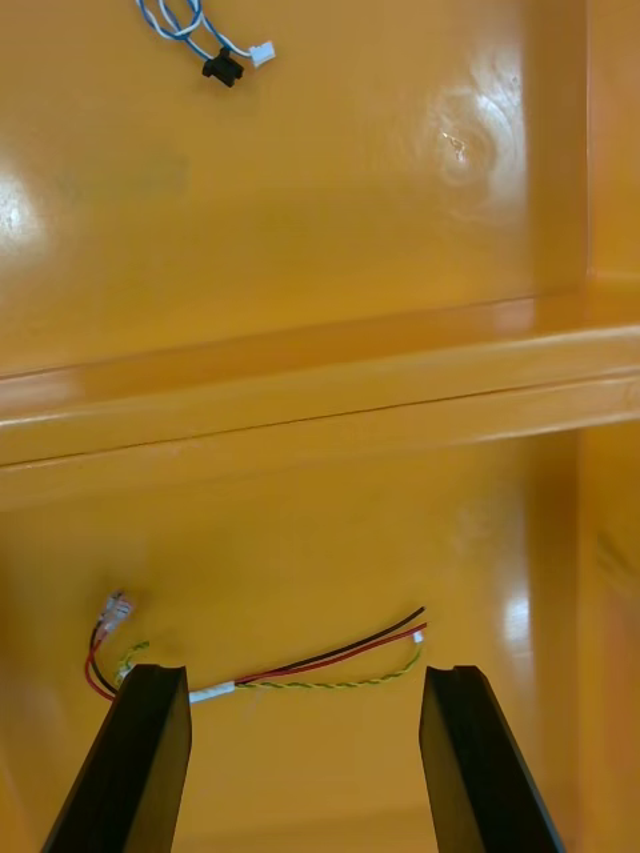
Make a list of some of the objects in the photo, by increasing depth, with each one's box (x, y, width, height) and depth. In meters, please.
1. blue and white cable: [136, 0, 139, 68]; 0.182 m
2. red and black cable: [84, 606, 343, 95]; 0.256 m

